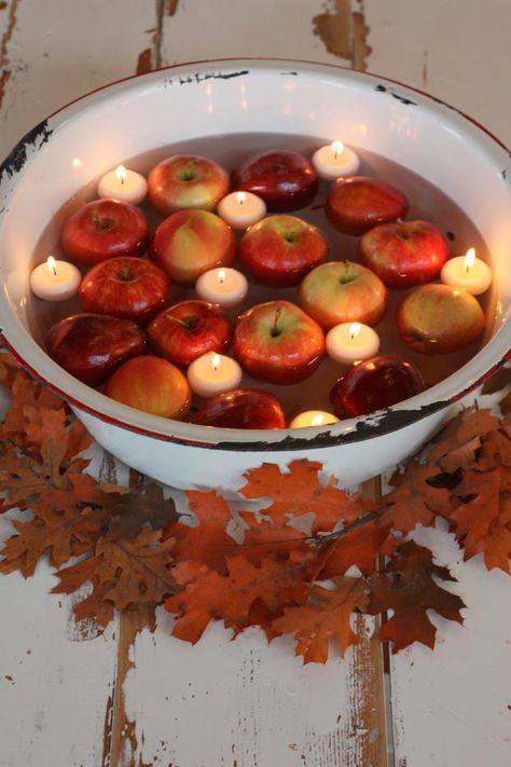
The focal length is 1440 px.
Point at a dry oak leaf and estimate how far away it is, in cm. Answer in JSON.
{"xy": [232, 592], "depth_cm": 107.4}
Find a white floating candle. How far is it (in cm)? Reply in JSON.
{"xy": [213, 374], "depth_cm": 113.0}
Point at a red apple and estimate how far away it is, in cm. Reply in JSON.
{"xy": [94, 345], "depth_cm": 113.3}
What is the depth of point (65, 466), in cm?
116.4
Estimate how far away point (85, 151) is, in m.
1.25
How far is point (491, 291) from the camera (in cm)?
119.0
